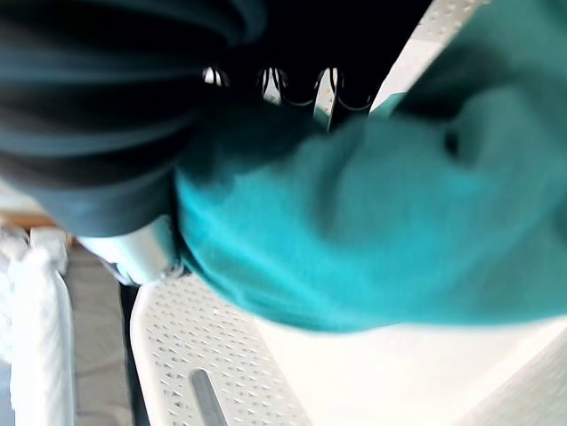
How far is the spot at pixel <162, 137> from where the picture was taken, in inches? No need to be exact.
3 inches
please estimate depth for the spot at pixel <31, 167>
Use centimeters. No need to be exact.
6 centimeters
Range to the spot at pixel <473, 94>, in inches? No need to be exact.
3 inches
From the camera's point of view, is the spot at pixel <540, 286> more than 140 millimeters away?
no
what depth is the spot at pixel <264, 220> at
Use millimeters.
80 millimeters
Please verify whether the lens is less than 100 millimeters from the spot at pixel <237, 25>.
yes
